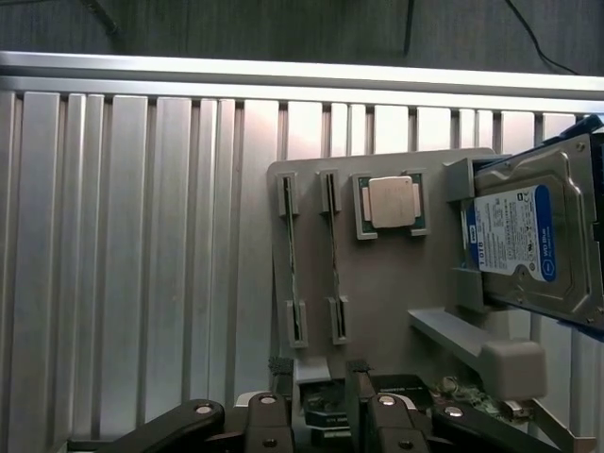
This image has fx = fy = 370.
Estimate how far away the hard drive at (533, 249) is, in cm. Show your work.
Real size: about 10.3 cm
Endpoints: (533, 150), (533, 310)
Apparent size = 310 - 150 = 160 px
Distance = focal length * real size / apparent size = 370 * 10.3 / 160 = 23.8 cm
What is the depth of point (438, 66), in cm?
122.9
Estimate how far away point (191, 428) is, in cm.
8.6
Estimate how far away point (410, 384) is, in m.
0.287
